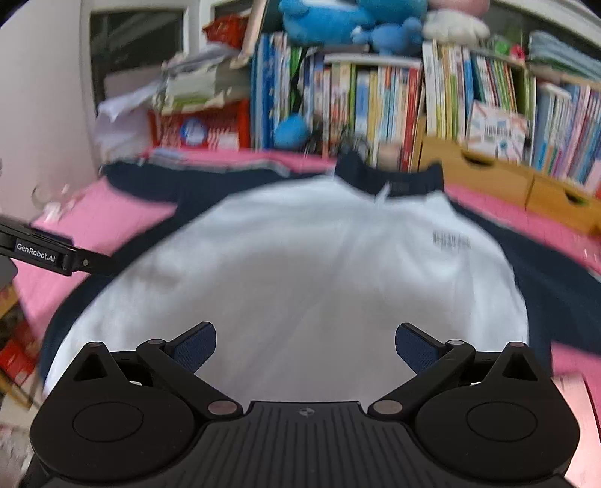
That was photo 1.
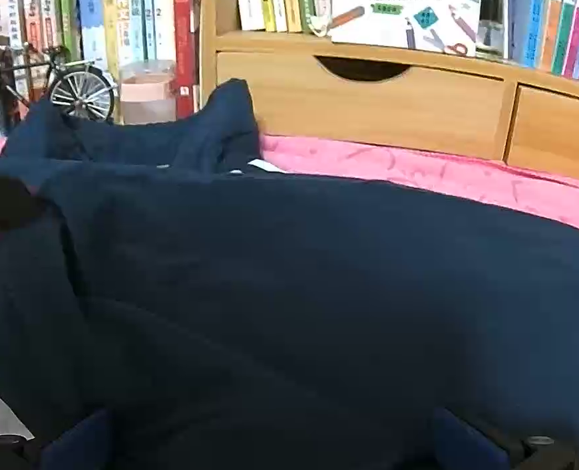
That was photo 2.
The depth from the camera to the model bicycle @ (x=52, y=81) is 41.3 cm.
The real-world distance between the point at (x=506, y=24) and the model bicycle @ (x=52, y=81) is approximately 39.8 cm.
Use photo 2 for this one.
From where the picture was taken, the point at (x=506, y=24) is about 35.4 cm away.
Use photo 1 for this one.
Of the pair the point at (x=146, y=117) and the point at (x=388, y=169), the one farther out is the point at (x=146, y=117).
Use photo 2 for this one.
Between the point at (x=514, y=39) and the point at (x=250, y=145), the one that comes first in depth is the point at (x=250, y=145).
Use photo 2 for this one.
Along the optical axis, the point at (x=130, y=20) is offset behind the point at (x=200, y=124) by 9.4 cm.
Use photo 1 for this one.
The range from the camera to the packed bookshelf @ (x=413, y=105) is 43.0 cm.
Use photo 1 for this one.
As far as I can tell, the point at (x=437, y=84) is 43.3 cm from the camera.
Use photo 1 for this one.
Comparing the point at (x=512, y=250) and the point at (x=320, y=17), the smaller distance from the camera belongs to the point at (x=512, y=250).
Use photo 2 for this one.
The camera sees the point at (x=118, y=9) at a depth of 39.1 cm.
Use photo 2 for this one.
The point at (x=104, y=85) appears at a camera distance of 41.9 cm.
